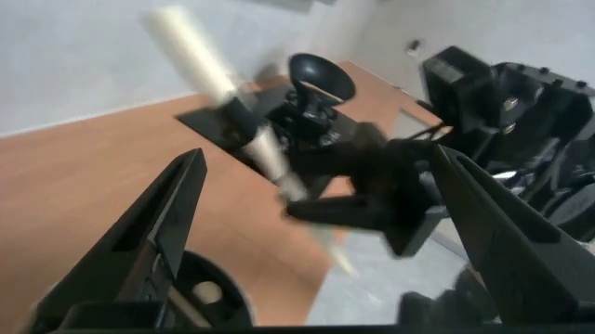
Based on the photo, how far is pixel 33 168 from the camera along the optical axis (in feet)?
1.632

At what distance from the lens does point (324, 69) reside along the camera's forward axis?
3.977 ft

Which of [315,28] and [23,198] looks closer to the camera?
[23,198]

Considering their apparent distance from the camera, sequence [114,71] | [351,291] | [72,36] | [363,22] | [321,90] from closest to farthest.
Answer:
[72,36] < [114,71] < [321,90] < [351,291] < [363,22]

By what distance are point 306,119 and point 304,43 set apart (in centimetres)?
50.8

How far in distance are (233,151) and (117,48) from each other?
33.0 cm

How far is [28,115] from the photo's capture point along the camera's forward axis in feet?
1.823

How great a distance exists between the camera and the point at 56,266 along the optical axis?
0.391 meters

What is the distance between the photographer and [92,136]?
623 mm

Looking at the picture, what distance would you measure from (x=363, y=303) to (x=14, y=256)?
1.468 m

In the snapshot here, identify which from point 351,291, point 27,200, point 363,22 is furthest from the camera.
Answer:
point 363,22

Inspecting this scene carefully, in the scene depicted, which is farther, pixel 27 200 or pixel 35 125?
pixel 35 125

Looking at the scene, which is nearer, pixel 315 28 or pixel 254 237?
pixel 254 237

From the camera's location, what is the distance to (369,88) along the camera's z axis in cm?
178.7

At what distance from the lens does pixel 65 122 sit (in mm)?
621

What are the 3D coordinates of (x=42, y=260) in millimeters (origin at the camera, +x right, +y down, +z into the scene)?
(-331, 117, 389)

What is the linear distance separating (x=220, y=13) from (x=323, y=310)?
1269 millimetres

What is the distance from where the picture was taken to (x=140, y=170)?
0.608 meters

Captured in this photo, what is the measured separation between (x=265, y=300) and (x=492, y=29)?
1.990m

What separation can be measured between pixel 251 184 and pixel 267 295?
0.296 m

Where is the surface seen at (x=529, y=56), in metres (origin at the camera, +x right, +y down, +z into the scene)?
(1.319, -0.650, 1.689)

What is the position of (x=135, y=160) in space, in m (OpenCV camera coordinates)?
(-0.334, -0.022, 0.625)

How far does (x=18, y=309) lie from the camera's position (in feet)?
1.105
